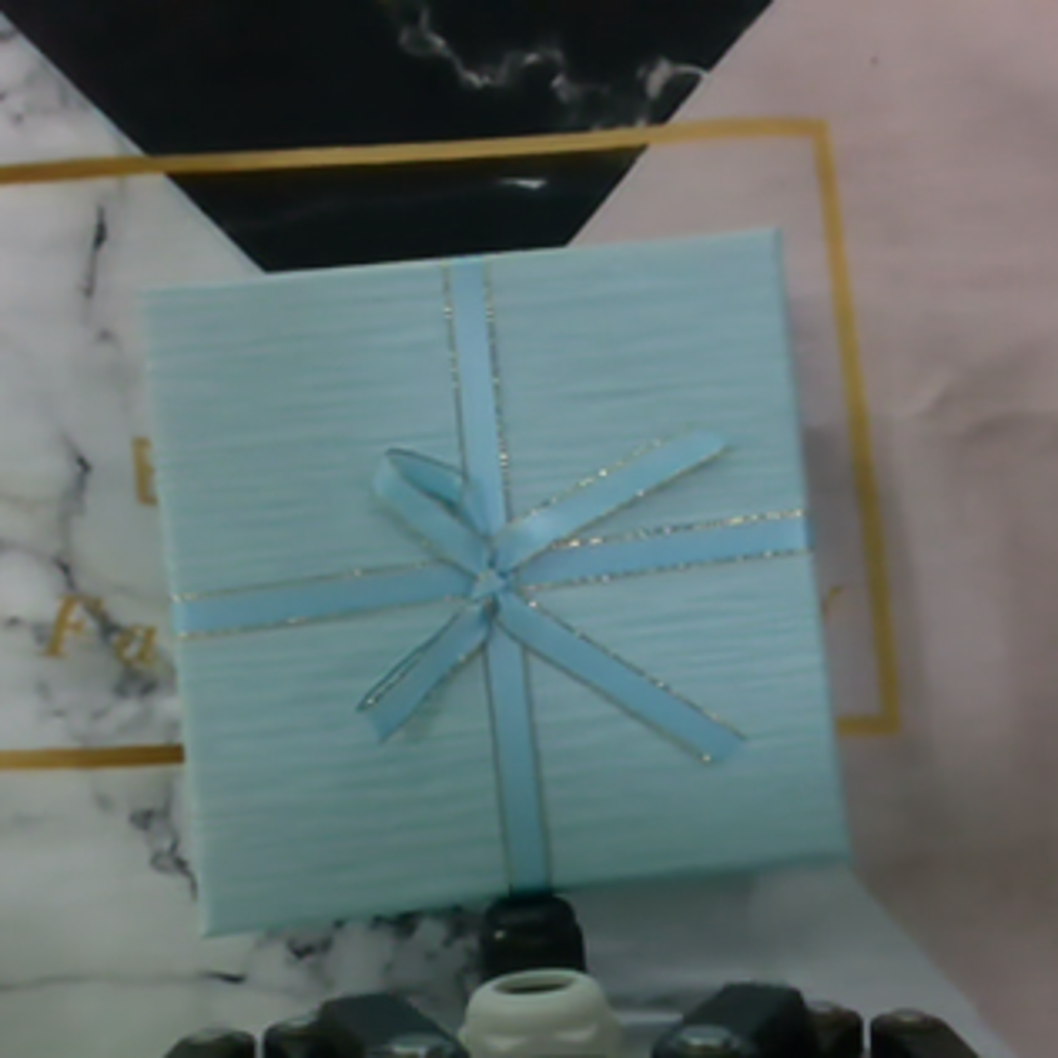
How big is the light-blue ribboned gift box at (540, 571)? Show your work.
Real size ≈ 14.8 cm
Edge pixels: (174, 613), (806, 542)
Size in pixels = √((806 − 174)² + (613 − 542)²) = 636 px
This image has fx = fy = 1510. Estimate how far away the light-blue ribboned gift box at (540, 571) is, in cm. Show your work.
Distance = focal length × real size ÷ size in pixels = 1510 × 14.8 ÷ 636 = 35.1 cm
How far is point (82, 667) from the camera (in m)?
0.414
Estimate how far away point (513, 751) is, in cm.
35.1
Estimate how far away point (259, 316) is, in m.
0.354
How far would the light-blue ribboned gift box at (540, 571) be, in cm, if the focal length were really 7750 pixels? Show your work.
Distance = focal length × real size ÷ size in pixels = 7750 × 14.8 ÷ 636 = 180.3 cm
